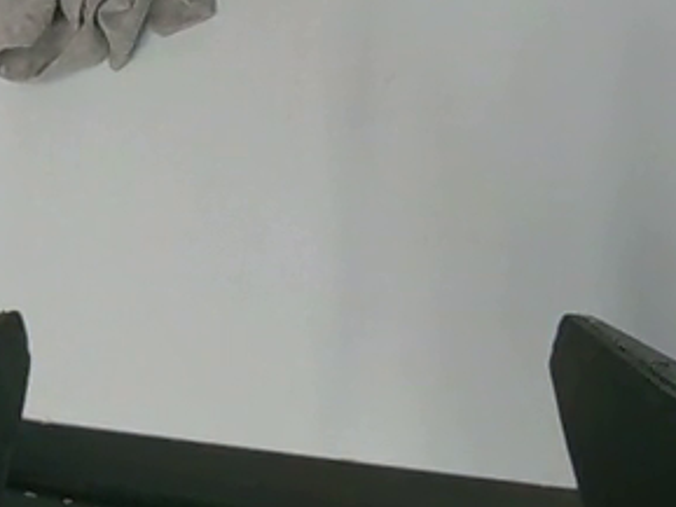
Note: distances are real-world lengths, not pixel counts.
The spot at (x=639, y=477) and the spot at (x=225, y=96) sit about 39.0 centimetres from each other.
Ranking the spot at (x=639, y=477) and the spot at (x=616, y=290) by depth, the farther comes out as the spot at (x=616, y=290).
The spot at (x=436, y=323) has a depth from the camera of 41.9 centimetres.
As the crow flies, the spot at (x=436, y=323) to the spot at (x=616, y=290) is 8.0 centimetres.
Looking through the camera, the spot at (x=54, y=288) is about 52.5 centimetres away.
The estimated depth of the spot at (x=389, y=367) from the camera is 42.8 centimetres.
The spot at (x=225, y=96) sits 47.8 centimetres from the camera.
